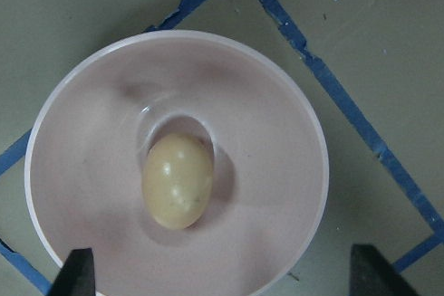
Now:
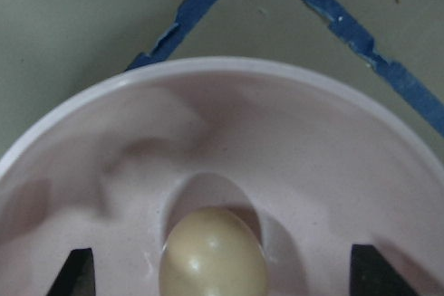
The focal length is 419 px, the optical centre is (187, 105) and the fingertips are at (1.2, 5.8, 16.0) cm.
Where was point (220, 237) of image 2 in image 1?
[186, 151]
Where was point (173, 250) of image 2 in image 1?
[155, 154]
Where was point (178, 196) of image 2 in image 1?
[163, 126]
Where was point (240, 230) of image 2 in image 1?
[199, 149]
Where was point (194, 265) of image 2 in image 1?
[166, 168]
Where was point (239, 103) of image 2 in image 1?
[211, 67]
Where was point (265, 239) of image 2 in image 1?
[215, 163]
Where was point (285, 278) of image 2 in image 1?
[225, 190]
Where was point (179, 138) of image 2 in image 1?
[169, 86]
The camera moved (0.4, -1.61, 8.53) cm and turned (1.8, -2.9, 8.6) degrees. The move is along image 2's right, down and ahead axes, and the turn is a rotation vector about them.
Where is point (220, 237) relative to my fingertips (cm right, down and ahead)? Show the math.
In image 1: (186, 151)
Lens distortion: small
With the camera's turn undone = (186, 151) rotated by (-1.8, 2.9, -8.6) degrees = (215, 162)
Shift in y = 162 - 237 = -75 px
Pixels from centre = 162 - 105 = 57 px
Depth = (focal length × move down - pixels from centre × move ahead) / shift = (419 × (-1.61) - 57 × 8.53) / (-75) = (-674.59 - 486.21) / (-75) = -1160.8 / (-75) = 15.5 cm
Right of the camera = (x - centre x) × depth / focal length = (220 - 187) × 15.5 / 419 = 1.2 cm
Down from the camera = (y - centre y) × depth / focal length = (237 - 105) × 15.5 / 419 = 4.9 cm
Offset = (right, down, depth) - fingertips = (1.2, 4.9, 15.5) - (1.2, 5.8, 16.0) = (0.0, -0.9, -0.5) cm
Would closing now pinch that exact spot? yes
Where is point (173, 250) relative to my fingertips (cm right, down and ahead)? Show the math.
In image 1: (155, 154)
Lens distortion: small
With the camera's turn undone = (155, 154) rotated by (-1.8, 2.9, -8.6) degrees = (185, 170)
Shift in y = 170 - 250 = -80 px
Pixels from centre = 170 - 105 = 65 px
Depth = (focal length × move down - pixels from centre × move ahead) / shift = (419 × (-1.61) - 65 × 8.53) / (-80) = (-674.59 - 554.45) / (-80) = -1229.04 / (-80) = 15.4 cm
Right of the camera = (x - centre x) × depth / focal length = (173 - 187) × 15.4 / 419 = -0.5 cm
Down from the camera = (y - centre y) × depth / focal length = (250 - 105) × 15.4 / 419 = 5.3 cm
Offset = (right, down, depth) - fingertips = (-0.5, 5.3, 15.4) - (1.2, 5.8, 16.0) = (-1.7, -0.5, -0.6) cm
Would closing now pinch that exact spot? yes
